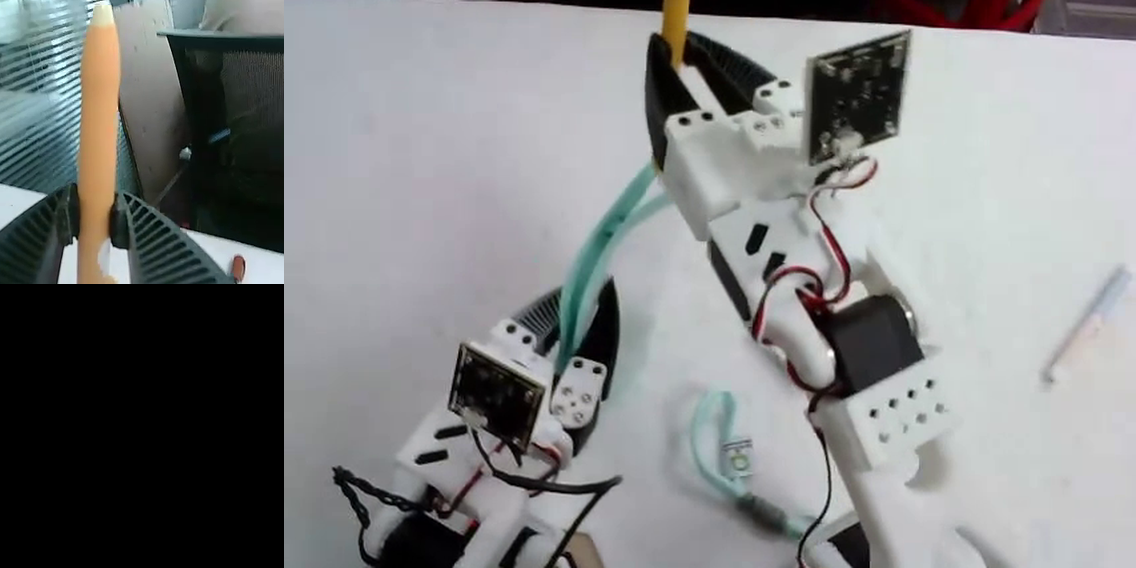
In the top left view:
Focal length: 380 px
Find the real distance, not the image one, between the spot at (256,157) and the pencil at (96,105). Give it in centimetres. 70.0 cm
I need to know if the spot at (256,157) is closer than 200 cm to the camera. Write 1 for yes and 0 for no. 1
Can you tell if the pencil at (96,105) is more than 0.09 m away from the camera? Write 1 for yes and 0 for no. 1
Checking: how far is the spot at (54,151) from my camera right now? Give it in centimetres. 96.8 cm
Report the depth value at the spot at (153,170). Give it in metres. 1.222 m
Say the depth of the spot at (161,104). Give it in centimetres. 117.9 cm
